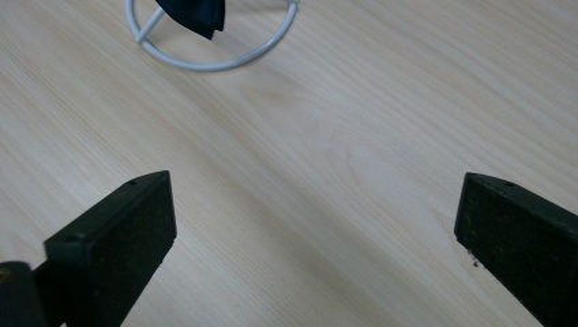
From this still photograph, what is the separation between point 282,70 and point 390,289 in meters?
0.166

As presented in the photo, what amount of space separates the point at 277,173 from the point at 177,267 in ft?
0.287

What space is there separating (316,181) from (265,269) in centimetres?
6.5

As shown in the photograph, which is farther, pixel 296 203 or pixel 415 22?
pixel 415 22

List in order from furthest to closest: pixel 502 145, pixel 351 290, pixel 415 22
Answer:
pixel 415 22, pixel 502 145, pixel 351 290

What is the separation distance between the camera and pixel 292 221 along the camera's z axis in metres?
0.194

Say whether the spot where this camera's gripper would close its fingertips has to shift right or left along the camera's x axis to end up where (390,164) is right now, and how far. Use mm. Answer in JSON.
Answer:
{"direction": "right", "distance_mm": 61}

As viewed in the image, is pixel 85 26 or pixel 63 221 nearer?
pixel 63 221

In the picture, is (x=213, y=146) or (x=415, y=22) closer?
(x=213, y=146)

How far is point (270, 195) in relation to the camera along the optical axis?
0.648 feet

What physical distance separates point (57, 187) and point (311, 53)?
0.202m

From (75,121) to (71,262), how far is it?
198mm

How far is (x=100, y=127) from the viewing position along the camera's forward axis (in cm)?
21.0

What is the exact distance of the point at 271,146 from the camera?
0.674 ft

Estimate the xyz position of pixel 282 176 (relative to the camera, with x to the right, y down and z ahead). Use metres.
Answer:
(-0.003, 0.008, 0.200)

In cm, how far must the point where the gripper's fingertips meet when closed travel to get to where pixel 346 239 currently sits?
9.3

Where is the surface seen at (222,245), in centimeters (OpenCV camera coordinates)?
(-4.2, 5.3, 19.0)

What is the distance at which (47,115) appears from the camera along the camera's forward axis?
0.698ft

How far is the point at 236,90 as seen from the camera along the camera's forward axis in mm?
216

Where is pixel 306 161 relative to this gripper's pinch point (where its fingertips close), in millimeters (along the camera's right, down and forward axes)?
(3, -10, 90)

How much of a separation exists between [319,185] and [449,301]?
10.7 cm

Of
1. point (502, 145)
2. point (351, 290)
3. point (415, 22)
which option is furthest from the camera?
point (415, 22)

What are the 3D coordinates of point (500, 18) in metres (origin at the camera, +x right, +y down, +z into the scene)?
(0.166, -0.114, 0.229)

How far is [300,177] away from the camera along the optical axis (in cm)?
20.0

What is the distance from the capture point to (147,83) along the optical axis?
0.714 feet

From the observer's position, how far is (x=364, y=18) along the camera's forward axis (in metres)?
0.230

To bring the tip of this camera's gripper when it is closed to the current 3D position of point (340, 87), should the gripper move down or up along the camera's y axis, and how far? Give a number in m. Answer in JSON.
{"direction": "up", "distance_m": 0.064}
